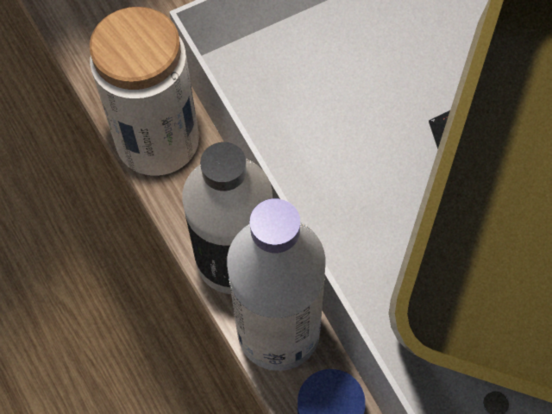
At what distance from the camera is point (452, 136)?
2.158 feet

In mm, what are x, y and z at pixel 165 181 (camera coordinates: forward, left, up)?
(832, 92, 21)

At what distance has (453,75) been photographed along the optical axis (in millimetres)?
870

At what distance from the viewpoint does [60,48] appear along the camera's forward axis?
35.09 inches

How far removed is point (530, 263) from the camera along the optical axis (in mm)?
727

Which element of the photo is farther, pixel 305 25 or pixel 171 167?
pixel 305 25

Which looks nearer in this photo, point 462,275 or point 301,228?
point 301,228

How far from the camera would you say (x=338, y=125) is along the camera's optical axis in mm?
850

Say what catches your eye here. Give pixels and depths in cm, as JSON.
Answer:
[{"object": "bottle", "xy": [221, 207], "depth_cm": 67.4}]

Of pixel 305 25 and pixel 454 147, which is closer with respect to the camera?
pixel 454 147

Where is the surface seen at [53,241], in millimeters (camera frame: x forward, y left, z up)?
(1510, 335, -53)

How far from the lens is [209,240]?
700mm

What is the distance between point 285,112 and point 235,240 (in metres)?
0.232

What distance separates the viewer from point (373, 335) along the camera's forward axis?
2.519 feet

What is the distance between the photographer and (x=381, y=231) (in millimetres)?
806

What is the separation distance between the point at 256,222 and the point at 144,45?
193mm

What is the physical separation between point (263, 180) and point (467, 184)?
0.155 meters

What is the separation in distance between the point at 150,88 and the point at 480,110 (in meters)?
0.243
